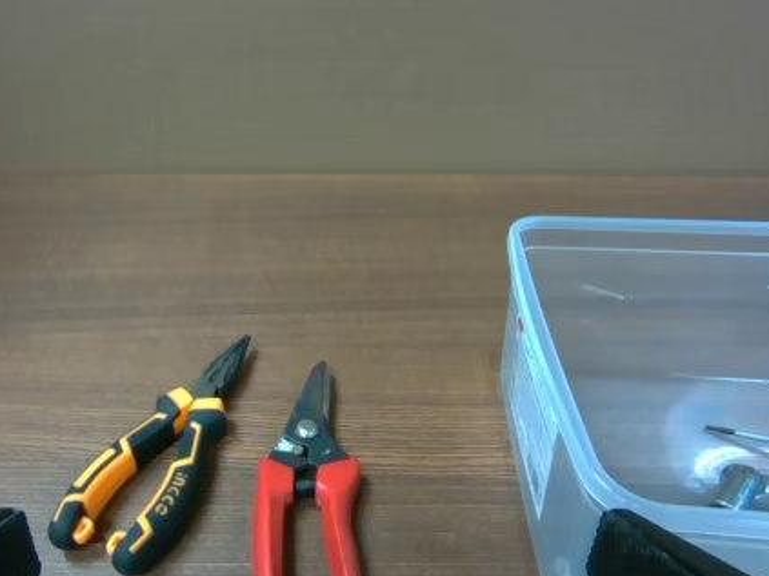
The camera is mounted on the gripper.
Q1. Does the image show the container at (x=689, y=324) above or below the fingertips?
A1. above

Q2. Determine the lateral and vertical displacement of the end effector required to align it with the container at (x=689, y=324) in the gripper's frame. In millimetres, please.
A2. 205 millimetres to the right; 68 millimetres down

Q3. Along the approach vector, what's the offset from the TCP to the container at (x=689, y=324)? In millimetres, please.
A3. 222 millimetres

